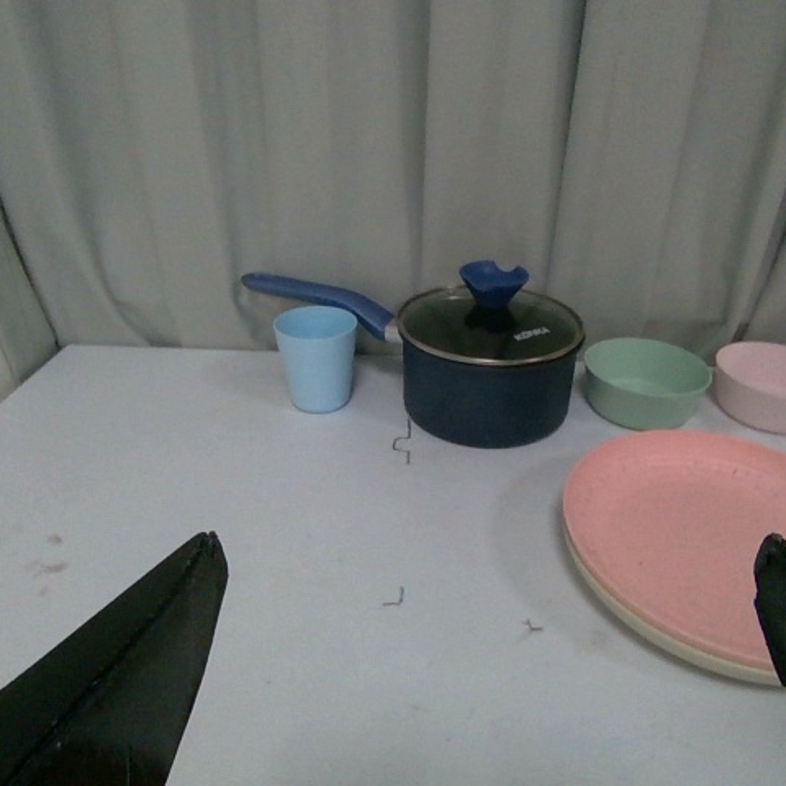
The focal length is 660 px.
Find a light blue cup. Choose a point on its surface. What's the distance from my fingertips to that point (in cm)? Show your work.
Where the fingertips would meet: pixel (474, 540), depth ≈ 10.2 cm
Light blue cup: pixel (328, 364), depth ≈ 59.7 cm
Ahead = object depth − fingertip depth = 59.7 − 10.2 = 49.5 cm
Right of the fingertips ≈ -9.0 cm
Down from the fingertips ≈ -5.6 cm
Total distance = √(ahead² + right² + down²) = √(49.5² + (-9.0)² + (-5.6)²) = 50.6 cm
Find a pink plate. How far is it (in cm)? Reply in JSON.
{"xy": [670, 511], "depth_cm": 49.1}
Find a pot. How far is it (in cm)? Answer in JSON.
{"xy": [480, 369], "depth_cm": 53.2}
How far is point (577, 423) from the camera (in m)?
0.621
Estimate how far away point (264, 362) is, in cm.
72.1
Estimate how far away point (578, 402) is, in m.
0.656
